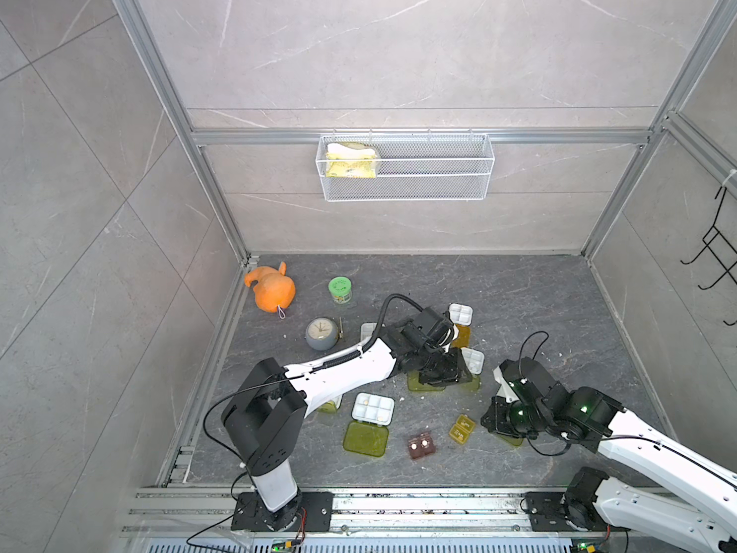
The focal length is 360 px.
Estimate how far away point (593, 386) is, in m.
0.93
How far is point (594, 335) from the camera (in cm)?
103.1
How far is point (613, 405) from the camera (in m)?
0.54
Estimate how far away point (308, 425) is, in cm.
87.2
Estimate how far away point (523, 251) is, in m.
1.27
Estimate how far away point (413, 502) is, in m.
0.78
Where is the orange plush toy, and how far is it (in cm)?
(274, 290), 103.0 cm
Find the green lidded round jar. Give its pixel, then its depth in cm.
(340, 287), 107.6 cm
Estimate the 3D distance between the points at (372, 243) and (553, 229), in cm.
60.5
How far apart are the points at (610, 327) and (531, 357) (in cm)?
27.6
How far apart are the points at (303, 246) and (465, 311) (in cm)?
59.2
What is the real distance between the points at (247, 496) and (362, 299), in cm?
57.2
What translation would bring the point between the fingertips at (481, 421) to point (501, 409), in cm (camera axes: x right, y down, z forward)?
1.9, -5.5, -8.6
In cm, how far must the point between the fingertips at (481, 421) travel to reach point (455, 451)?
12.2
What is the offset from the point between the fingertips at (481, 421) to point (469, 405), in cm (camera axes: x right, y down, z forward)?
-0.1, 0.8, 12.5
